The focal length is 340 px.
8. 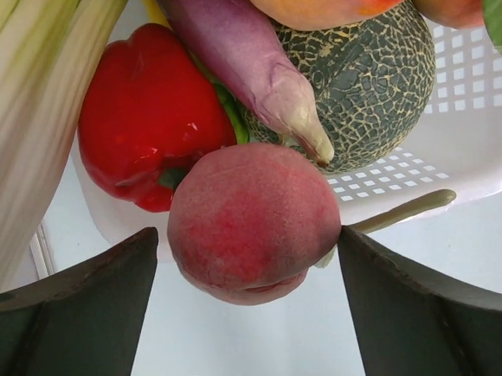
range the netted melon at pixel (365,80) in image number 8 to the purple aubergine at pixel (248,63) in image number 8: 5.7 cm.
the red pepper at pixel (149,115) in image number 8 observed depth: 14.8 cm.
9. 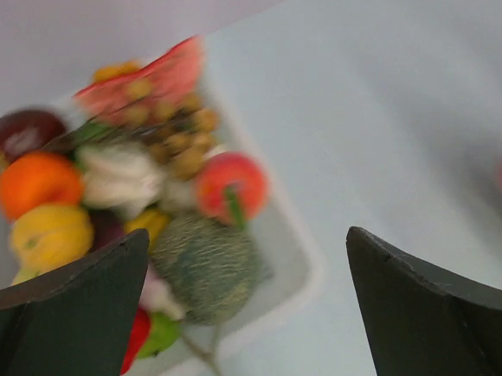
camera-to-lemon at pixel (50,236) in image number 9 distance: 27.7 cm.
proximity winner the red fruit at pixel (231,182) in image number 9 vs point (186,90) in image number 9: The red fruit at pixel (231,182) in image number 9.
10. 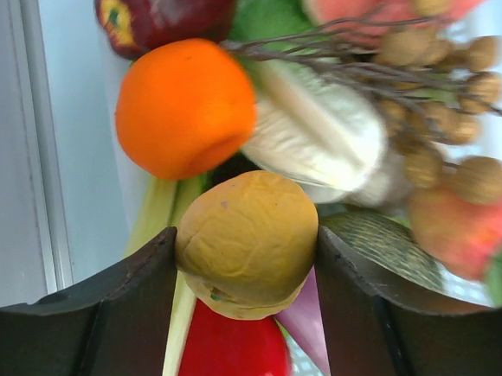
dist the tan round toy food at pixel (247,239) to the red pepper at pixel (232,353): 9.7 cm.
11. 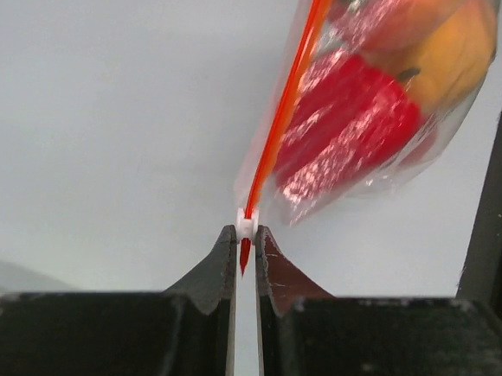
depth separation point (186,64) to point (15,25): 7.7 cm.
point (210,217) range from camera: 39.0 cm.
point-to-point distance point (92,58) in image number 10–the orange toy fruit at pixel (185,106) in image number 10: 20.5 cm.
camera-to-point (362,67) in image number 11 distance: 18.1 cm.
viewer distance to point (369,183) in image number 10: 24.4 cm.
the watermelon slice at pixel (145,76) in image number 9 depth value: 34.3 cm.
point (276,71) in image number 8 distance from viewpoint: 14.4 cm.
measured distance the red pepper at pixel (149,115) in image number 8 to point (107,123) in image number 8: 1.9 cm.
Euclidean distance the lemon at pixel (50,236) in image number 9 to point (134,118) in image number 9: 13.7 cm.
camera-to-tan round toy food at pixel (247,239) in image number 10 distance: 12.3 cm.
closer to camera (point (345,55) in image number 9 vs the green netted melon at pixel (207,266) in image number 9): The green netted melon at pixel (207,266) in image number 9.
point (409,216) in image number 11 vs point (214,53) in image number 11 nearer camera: Point (409,216) in image number 11.
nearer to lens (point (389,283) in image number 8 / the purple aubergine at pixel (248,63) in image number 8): Point (389,283) in image number 8.
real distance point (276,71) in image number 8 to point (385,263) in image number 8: 8.9 cm.
